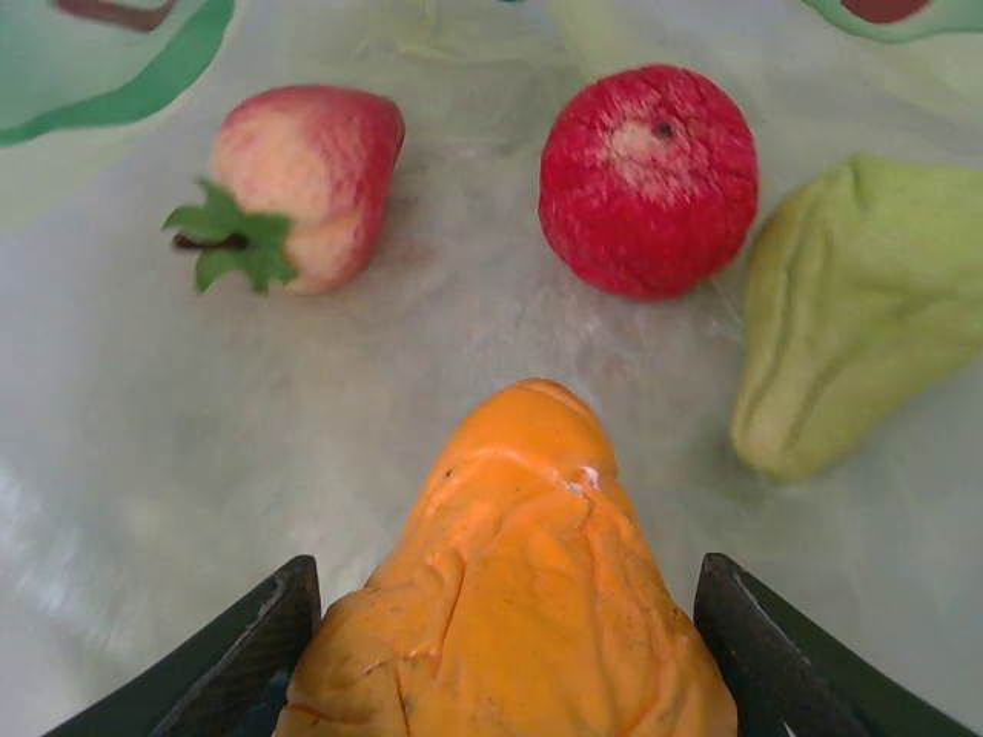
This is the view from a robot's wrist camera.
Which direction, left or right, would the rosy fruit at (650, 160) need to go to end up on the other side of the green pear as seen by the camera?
right
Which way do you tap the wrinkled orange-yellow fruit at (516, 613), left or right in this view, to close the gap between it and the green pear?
right
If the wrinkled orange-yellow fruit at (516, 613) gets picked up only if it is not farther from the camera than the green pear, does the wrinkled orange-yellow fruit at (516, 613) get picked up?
yes
